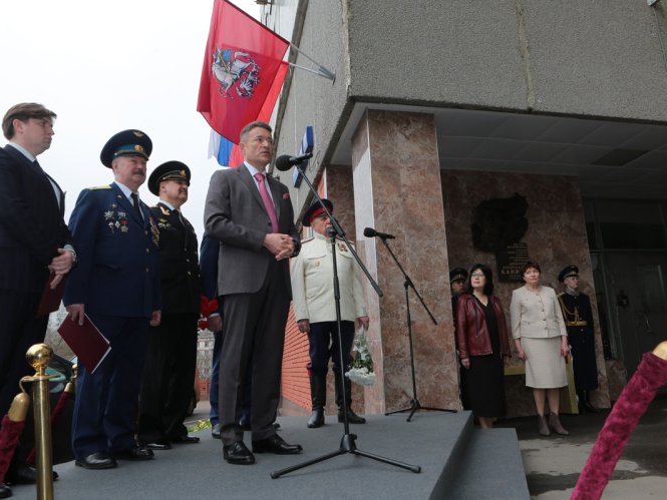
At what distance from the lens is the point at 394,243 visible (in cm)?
492

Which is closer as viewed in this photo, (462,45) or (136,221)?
(136,221)

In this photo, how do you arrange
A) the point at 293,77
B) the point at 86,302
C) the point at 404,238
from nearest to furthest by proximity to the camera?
the point at 86,302 < the point at 404,238 < the point at 293,77

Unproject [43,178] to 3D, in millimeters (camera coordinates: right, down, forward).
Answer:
(-1379, -339, 2616)

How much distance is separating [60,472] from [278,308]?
129 cm

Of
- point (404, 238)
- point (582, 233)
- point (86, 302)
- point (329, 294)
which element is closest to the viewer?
point (86, 302)

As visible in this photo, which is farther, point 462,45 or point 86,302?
point 462,45

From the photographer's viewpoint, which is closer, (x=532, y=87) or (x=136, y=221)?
(x=136, y=221)

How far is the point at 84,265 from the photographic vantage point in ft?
9.09

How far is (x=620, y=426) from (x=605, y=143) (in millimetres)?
6034

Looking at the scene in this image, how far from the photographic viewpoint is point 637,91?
5535 millimetres

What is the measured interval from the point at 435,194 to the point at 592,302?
3.56 m

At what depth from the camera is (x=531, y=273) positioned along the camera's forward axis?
5.34 meters

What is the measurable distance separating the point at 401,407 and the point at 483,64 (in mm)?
3284

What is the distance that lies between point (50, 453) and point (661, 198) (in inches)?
393

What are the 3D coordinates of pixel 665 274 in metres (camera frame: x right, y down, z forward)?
(5.52, 0.40, 8.92)

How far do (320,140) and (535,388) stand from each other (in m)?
3.60

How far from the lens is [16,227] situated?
94.8 inches

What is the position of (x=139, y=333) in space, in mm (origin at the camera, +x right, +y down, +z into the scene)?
(-1056, 455, 2990)

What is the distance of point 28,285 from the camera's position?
2.46 meters

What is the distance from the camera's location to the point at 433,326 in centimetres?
485

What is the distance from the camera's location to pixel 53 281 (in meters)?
2.53

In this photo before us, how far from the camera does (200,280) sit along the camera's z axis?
3.71 metres
